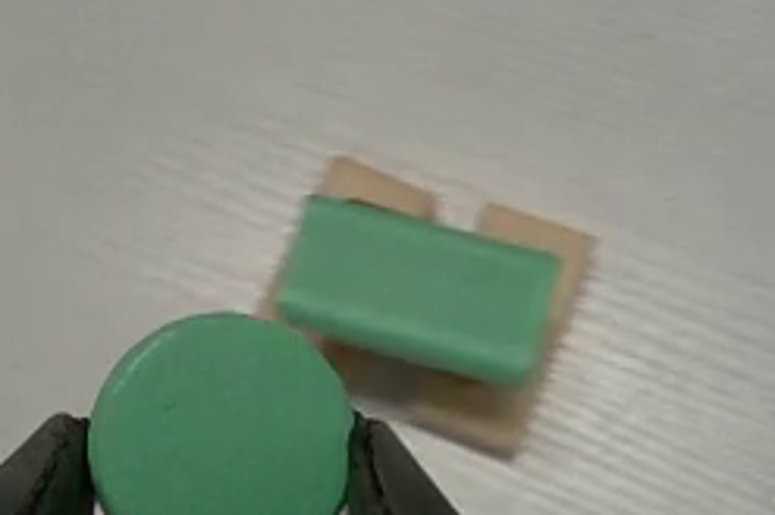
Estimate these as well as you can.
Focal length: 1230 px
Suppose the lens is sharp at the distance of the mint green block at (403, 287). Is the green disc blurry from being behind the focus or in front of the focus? in front of the focus
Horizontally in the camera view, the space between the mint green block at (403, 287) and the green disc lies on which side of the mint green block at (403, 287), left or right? left
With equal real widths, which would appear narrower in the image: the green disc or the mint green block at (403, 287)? the mint green block
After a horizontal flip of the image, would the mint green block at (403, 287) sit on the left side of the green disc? yes
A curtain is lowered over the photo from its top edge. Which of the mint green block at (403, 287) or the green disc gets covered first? the mint green block
